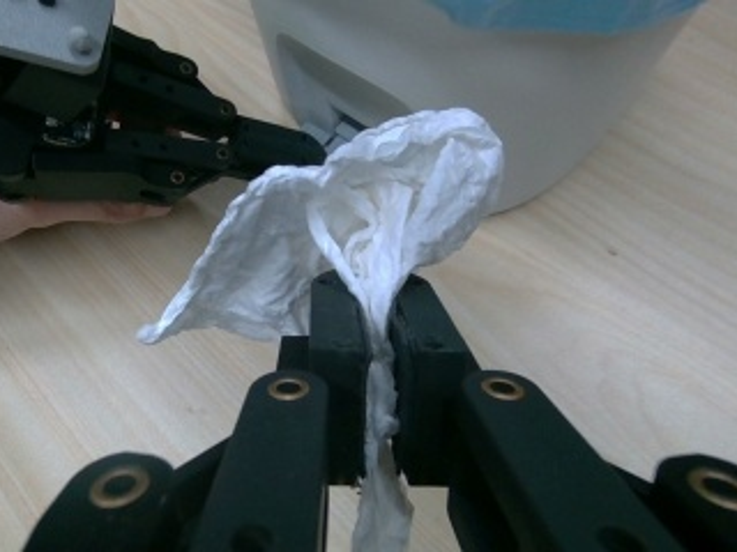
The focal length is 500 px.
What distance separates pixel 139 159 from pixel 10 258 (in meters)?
0.12

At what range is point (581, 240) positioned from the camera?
9.23 inches

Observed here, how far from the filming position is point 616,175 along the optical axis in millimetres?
248

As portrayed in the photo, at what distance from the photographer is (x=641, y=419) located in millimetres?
204

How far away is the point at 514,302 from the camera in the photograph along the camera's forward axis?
22.4 cm

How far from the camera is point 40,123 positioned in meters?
0.16

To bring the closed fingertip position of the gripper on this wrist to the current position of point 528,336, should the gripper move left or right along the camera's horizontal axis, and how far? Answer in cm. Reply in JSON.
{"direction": "right", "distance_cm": 6.8}

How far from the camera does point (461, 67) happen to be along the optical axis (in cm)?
16.9

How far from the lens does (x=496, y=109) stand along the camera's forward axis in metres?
0.18

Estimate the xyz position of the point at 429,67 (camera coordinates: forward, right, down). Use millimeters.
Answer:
(174, 20, -72)

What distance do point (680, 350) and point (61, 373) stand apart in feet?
0.87

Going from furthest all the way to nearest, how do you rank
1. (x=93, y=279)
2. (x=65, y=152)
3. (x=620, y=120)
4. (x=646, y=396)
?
1. (x=620, y=120)
2. (x=93, y=279)
3. (x=646, y=396)
4. (x=65, y=152)

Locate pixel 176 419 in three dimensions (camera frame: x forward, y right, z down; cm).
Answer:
(20.6, -8.2, 6.1)

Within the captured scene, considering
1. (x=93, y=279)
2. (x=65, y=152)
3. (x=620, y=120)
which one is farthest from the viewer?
(x=620, y=120)

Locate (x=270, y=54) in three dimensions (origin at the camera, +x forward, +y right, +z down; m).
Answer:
(0.229, -0.046, -0.104)

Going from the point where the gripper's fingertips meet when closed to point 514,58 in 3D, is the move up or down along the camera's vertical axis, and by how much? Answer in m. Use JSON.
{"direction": "up", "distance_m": 0.075}

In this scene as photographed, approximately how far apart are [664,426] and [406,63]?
168mm

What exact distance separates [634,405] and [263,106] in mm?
227

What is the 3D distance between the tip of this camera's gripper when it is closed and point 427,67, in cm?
10.2

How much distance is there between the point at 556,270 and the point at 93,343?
0.21m

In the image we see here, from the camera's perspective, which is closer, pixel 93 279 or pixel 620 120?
pixel 93 279

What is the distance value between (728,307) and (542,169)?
9.5 centimetres

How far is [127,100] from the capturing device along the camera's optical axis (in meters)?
0.18

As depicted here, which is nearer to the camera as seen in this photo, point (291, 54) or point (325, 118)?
point (291, 54)

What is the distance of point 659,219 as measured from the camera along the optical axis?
238mm

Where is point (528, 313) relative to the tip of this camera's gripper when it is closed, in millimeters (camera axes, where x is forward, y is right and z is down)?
(109, 70, 10)
